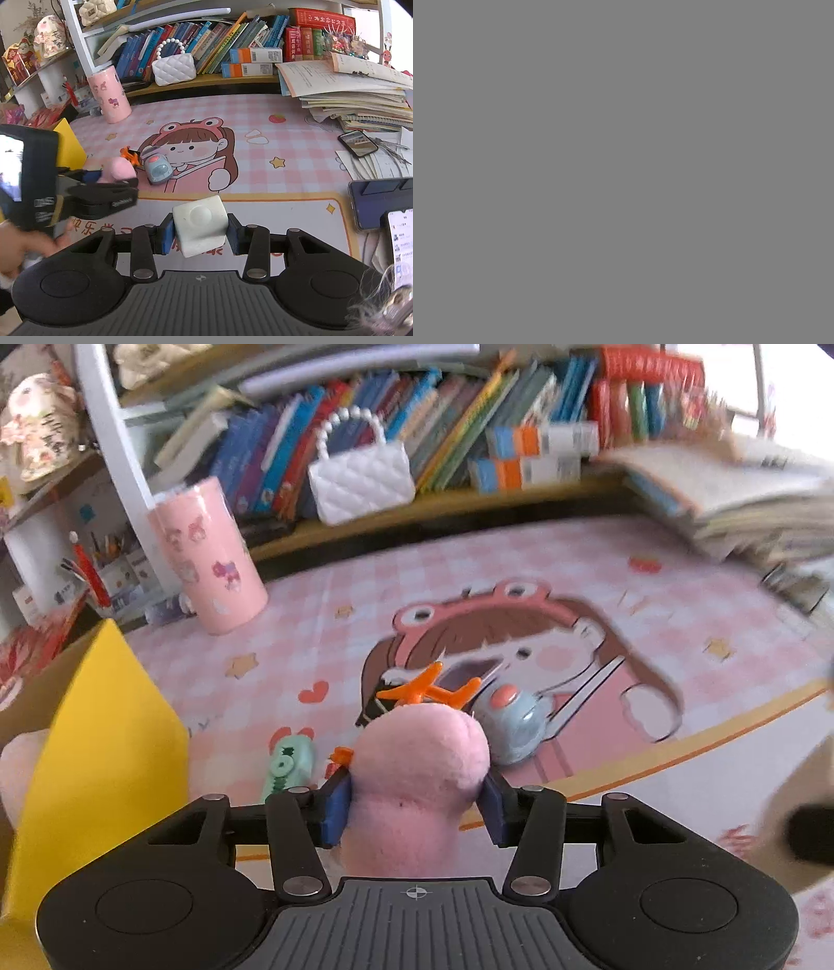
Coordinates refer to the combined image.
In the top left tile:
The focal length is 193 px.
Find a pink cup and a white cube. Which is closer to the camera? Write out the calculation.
Pink cup: at (109, 95), depth: about 46.8 cm
White cube: at (200, 226), depth: about 12.2 cm
Compare the depths: 12.2 < 46.8
Answer: white cube
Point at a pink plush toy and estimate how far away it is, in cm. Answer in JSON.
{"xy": [120, 167], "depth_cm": 24.2}
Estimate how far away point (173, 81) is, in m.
0.530
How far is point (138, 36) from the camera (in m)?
0.503
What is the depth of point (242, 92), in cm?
52.1
